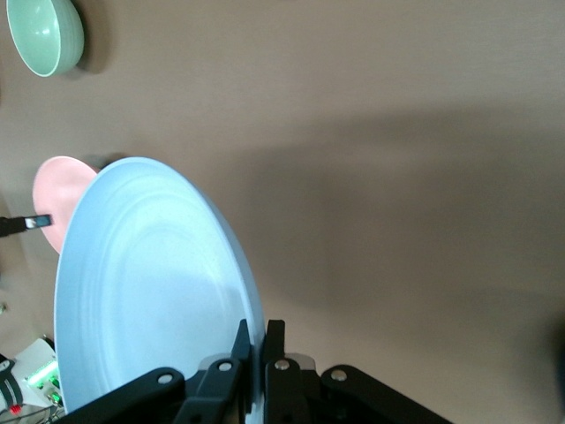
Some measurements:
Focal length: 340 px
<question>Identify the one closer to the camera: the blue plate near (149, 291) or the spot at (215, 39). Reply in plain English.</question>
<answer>Between the blue plate near (149, 291) and the spot at (215, 39), the one that comes first in depth is the blue plate near (149, 291).</answer>
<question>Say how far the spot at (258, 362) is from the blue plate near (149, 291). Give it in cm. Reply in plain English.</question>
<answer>As the crow flies, the spot at (258, 362) to the blue plate near (149, 291) is 11.0 cm.</answer>
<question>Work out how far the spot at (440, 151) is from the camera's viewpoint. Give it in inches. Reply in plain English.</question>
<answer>The z-distance from the camera to the spot at (440, 151) is 12.6 in.</answer>
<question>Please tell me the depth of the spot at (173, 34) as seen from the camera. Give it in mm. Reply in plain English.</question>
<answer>Along the camera's viewing axis, the spot at (173, 34) is 437 mm out.</answer>
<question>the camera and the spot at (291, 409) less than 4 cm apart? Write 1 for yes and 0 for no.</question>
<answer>0</answer>
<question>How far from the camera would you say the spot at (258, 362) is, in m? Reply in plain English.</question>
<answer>From where the picture was taken, the spot at (258, 362) is about 0.133 m away.</answer>
